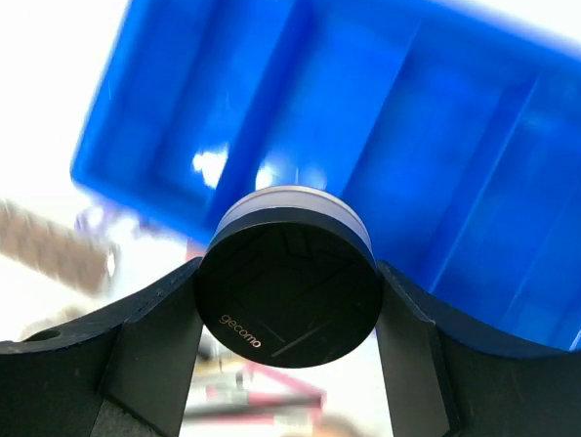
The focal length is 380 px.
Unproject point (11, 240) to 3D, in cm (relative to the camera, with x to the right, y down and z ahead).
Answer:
(-25.7, 2.0, 35.9)

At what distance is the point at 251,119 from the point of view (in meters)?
0.274

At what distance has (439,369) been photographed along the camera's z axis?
0.236ft

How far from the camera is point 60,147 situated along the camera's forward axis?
35.2cm

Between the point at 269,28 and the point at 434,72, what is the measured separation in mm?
137

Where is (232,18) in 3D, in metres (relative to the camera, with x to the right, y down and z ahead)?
(-0.047, -0.165, 0.315)

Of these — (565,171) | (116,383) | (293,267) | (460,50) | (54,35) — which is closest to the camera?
(116,383)

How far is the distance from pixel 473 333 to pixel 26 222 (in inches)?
15.63

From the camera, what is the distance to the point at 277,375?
0.338 m

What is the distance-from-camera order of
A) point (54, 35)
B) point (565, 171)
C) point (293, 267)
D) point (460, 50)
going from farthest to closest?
1. point (54, 35)
2. point (565, 171)
3. point (460, 50)
4. point (293, 267)

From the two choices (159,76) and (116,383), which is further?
(159,76)

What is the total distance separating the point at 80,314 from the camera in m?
0.362

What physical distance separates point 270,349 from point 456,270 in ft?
0.724

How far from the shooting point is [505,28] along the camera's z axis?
0.700ft

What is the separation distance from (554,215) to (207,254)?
0.288 metres

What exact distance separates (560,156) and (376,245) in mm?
158

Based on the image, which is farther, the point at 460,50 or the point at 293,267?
the point at 460,50

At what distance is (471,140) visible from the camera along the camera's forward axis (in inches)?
11.60

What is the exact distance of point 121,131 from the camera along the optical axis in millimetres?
275

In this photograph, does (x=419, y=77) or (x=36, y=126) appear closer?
(x=419, y=77)

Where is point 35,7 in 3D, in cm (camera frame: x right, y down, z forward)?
(-22.6, -18.7, 34.5)

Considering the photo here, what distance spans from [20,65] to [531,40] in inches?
16.05

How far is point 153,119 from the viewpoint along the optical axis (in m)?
0.305
